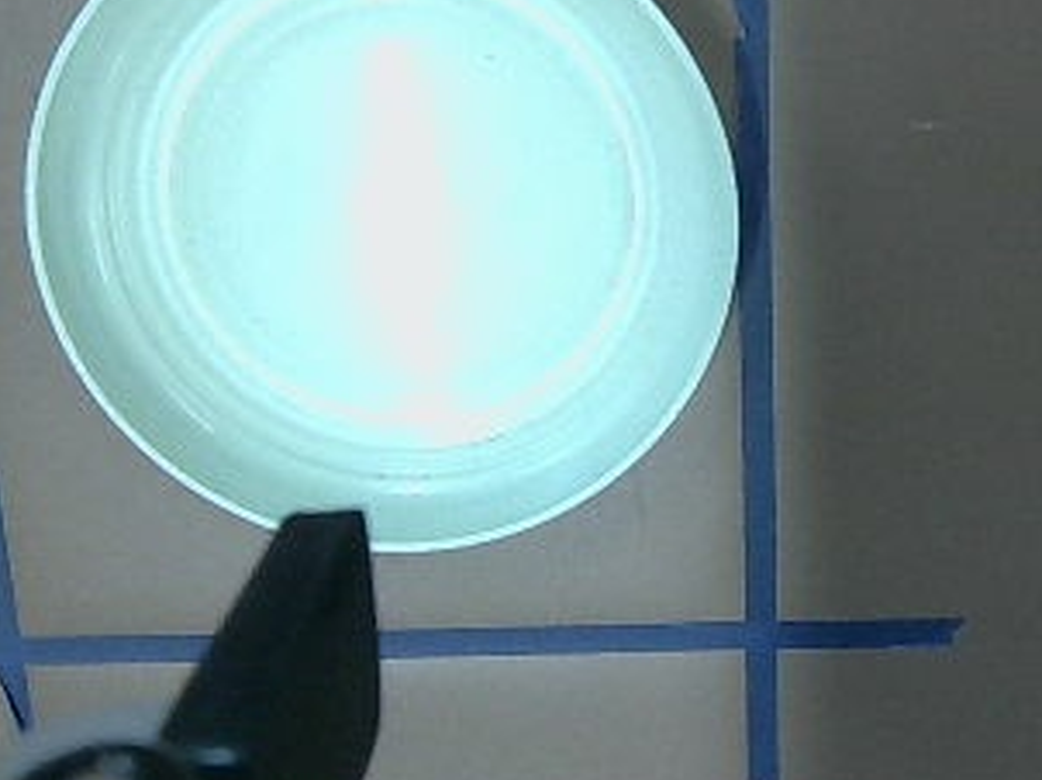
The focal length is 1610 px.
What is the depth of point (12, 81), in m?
0.462
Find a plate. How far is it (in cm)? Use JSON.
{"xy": [384, 167], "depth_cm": 46.1}
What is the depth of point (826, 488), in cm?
49.2
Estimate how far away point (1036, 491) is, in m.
0.492
